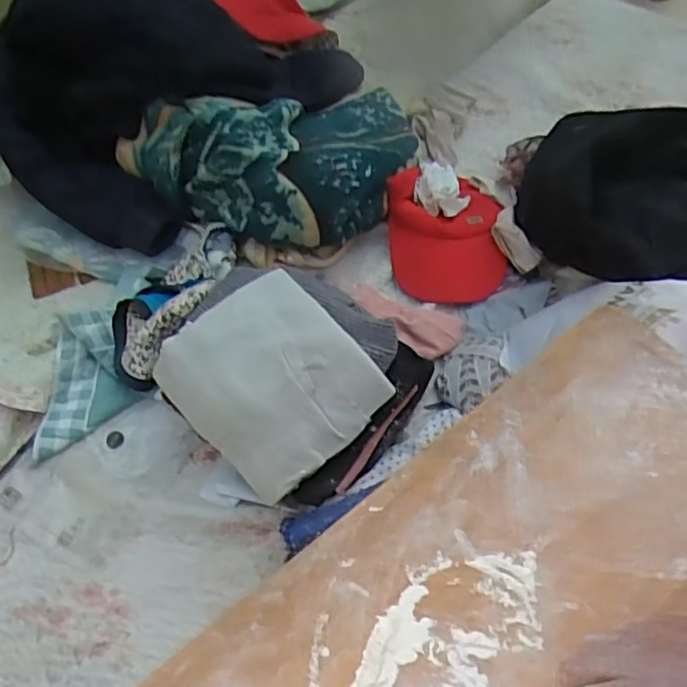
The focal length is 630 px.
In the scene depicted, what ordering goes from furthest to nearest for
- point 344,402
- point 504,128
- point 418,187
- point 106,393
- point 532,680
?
point 504,128 → point 418,187 → point 106,393 → point 344,402 → point 532,680

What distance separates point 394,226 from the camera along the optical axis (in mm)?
962

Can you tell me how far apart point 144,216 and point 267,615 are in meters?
0.617

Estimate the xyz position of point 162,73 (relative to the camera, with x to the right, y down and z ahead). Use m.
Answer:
(-0.241, -0.360, 0.838)

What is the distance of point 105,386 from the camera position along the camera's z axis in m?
0.832

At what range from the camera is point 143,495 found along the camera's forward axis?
2.496ft

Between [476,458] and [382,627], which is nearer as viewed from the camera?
[382,627]

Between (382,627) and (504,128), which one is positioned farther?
(504,128)

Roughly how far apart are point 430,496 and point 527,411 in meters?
0.112

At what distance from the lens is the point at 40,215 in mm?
880

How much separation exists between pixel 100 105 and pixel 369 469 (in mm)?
629

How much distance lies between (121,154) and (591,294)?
68.9 centimetres

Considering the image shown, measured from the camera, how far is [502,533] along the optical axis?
468mm

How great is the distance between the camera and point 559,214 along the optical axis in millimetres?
866

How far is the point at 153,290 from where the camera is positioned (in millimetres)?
867

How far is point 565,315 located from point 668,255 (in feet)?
0.459

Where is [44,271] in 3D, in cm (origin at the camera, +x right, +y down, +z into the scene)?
(-43.1, -10.4, 90.4)

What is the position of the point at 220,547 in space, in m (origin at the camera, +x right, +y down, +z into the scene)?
(-0.147, 0.243, 0.749)

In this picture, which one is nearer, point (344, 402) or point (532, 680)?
point (532, 680)

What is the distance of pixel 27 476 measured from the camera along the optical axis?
0.769 meters

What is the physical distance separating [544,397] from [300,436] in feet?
0.894

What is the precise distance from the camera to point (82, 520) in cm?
75.7

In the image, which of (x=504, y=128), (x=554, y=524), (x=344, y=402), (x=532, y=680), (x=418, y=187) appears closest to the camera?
(x=532, y=680)
